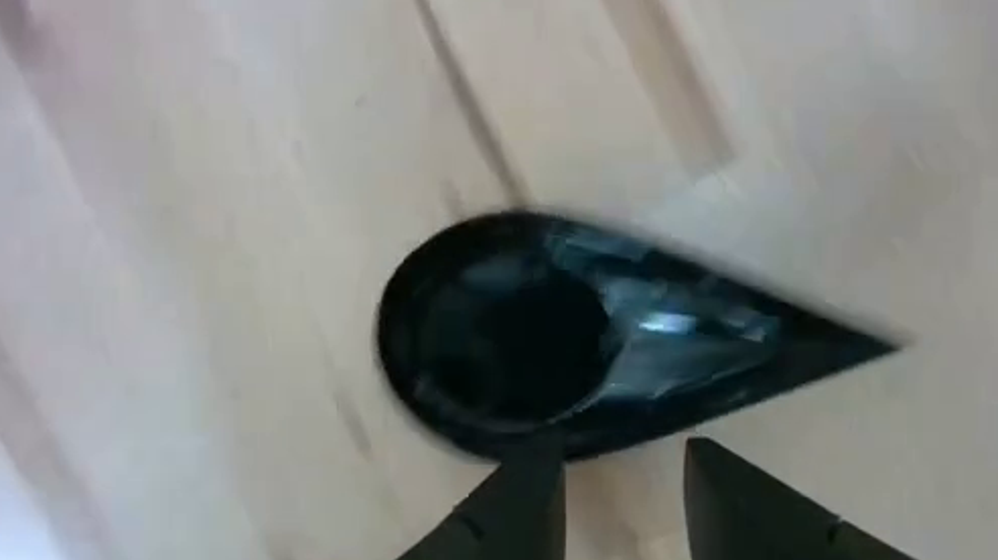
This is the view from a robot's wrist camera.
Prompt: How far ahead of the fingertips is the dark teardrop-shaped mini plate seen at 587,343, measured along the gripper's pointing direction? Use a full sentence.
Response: Looking down the gripper's axis, the fingertips are behind the dark teardrop-shaped mini plate seen at 587,343 by 3.2 cm.

